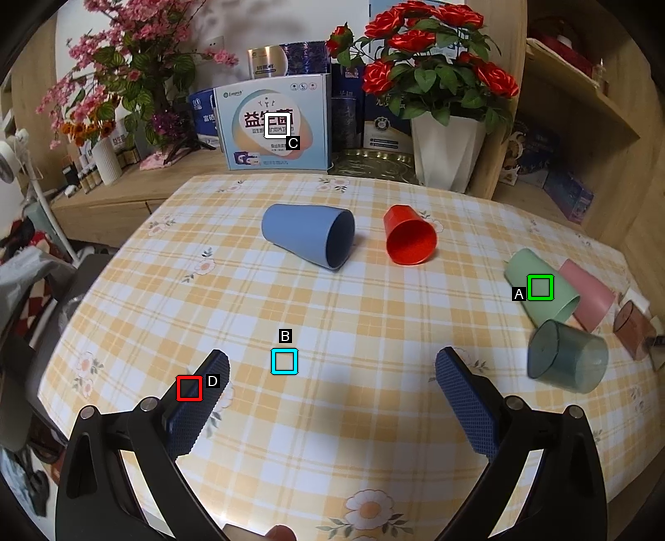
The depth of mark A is 23.1 centimeters.
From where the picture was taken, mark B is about 23.6 centimeters away.
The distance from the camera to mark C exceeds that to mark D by 43.6 centimeters.
